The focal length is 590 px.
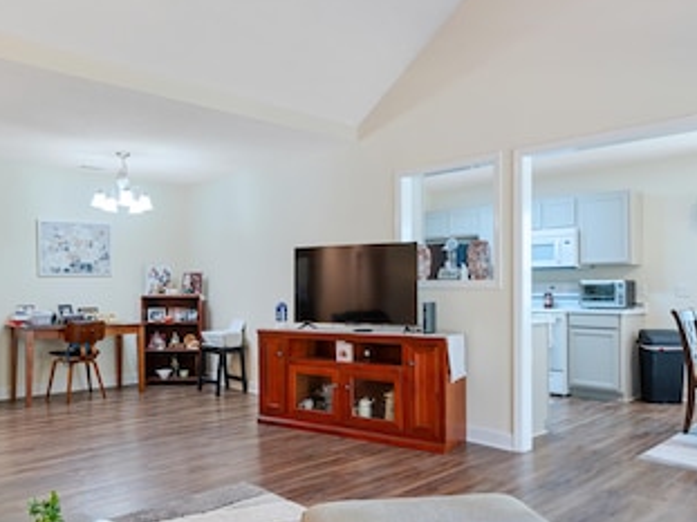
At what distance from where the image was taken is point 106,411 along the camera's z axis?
5.26 meters

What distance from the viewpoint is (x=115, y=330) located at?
247 inches

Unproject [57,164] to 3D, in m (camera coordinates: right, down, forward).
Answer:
(-3.08, -0.99, 6.14)

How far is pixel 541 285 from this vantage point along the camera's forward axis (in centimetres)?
732

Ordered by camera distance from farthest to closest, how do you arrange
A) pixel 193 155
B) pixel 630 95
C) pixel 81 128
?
1. pixel 193 155
2. pixel 81 128
3. pixel 630 95

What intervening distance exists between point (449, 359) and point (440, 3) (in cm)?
258

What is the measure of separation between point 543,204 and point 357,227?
2.60 m

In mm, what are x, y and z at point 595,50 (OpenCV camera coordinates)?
(1539, -1302, 4023)

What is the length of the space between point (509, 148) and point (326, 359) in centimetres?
212

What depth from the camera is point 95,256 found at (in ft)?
21.7

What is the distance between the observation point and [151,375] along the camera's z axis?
676 centimetres

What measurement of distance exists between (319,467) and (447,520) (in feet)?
7.10

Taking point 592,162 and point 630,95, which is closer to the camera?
point 630,95

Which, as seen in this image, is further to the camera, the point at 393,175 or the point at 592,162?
the point at 592,162

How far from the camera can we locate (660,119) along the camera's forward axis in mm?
3745

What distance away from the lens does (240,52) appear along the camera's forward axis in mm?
4117

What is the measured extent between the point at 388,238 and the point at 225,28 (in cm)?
209

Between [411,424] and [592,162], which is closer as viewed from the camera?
[411,424]

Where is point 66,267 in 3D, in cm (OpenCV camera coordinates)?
(-315, 10, 638)

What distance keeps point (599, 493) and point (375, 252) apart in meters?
2.36

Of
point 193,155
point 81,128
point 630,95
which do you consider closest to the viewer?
point 630,95

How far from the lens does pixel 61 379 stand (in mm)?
6220

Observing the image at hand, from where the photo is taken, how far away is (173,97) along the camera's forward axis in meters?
4.07
